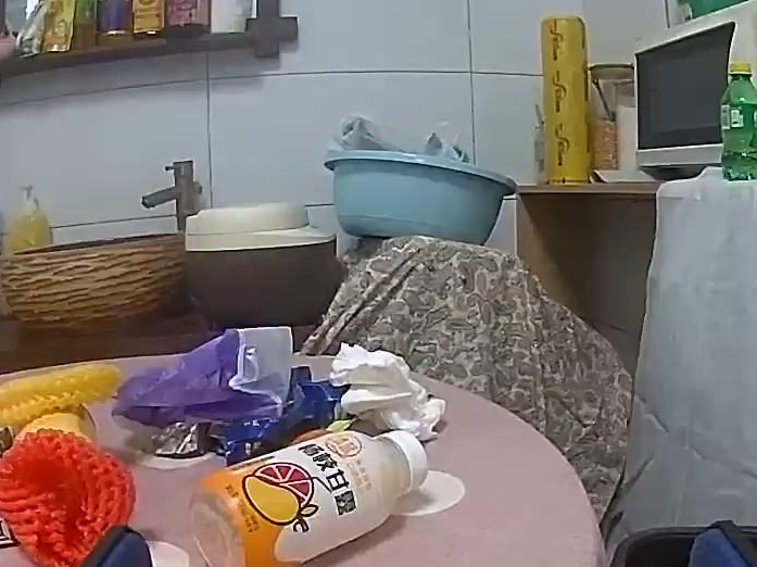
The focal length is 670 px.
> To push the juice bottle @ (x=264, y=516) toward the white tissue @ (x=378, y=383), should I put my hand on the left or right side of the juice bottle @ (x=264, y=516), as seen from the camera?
left
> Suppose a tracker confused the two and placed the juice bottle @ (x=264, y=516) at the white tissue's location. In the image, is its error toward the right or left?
right
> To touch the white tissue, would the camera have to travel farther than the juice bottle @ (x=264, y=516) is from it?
yes
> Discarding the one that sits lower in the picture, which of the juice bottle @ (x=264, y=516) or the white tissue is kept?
the white tissue
